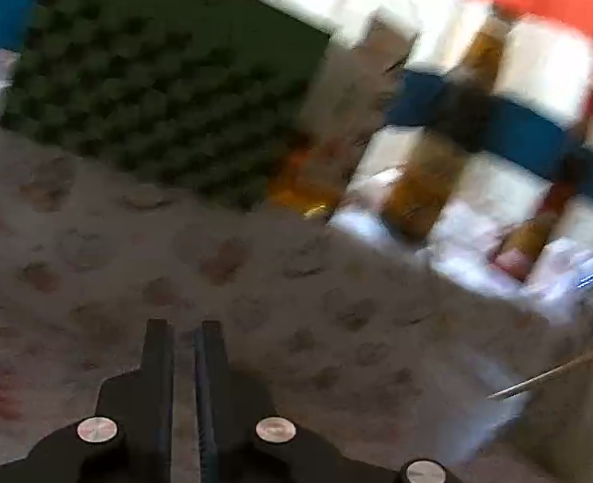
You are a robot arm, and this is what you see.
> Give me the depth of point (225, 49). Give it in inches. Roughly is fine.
10
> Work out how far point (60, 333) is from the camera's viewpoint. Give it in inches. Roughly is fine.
13
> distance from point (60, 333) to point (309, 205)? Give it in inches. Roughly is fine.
8
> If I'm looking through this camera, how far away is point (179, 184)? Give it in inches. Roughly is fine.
12
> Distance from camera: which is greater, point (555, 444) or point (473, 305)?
point (555, 444)
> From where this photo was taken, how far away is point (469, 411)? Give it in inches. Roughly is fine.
14
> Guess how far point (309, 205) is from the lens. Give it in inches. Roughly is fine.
15
